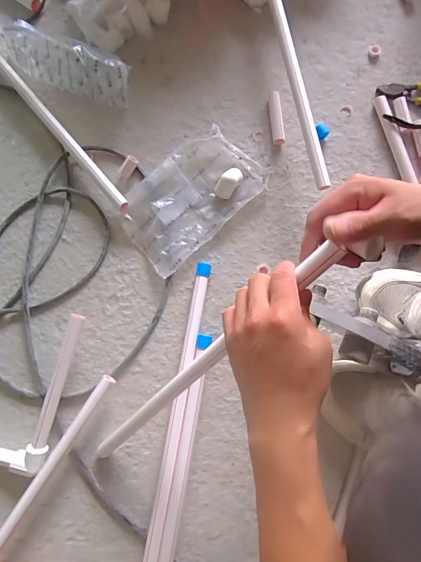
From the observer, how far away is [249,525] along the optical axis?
0.51 metres

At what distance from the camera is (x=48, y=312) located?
565 mm

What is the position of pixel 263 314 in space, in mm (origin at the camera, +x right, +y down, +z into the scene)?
(45, 28, 289)

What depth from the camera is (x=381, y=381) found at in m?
0.47

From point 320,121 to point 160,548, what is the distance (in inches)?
28.18

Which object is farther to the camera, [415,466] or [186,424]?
[186,424]

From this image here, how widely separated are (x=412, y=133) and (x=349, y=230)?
0.43m

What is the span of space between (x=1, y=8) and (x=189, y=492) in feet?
3.04

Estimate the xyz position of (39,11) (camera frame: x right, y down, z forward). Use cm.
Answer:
(-32.4, -51.3, 62.8)

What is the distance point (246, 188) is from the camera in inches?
22.41

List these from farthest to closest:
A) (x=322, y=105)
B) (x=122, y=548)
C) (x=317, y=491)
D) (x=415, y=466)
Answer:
(x=322, y=105) → (x=122, y=548) → (x=317, y=491) → (x=415, y=466)

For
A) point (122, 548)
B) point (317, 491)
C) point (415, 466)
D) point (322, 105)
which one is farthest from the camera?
point (322, 105)

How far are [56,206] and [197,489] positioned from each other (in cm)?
50.5

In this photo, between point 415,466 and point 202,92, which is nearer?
point 415,466

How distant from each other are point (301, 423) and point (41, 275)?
479 millimetres

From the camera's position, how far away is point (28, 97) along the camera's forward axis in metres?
0.59

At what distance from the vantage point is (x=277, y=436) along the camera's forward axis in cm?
27.0

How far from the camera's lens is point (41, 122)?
1.949 ft

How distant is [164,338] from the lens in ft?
1.81

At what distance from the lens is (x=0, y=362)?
1.838 feet

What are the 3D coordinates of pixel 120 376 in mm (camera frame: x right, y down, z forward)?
(-139, 148, 547)

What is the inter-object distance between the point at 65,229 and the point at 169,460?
1.335ft

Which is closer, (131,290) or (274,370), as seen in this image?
(274,370)
